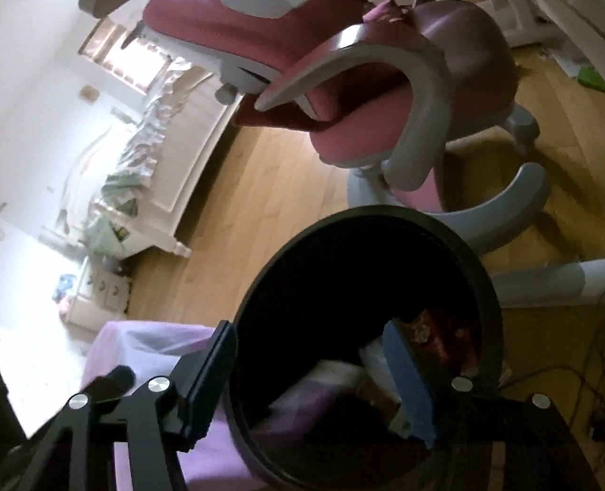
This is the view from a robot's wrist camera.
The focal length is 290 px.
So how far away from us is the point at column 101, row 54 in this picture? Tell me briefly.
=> Depth: 2851 mm.
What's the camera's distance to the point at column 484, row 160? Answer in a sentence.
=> It's 718 mm away.
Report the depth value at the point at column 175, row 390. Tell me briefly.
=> Depth: 74 mm.
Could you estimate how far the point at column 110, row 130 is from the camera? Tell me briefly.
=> Estimated at 3272 mm.
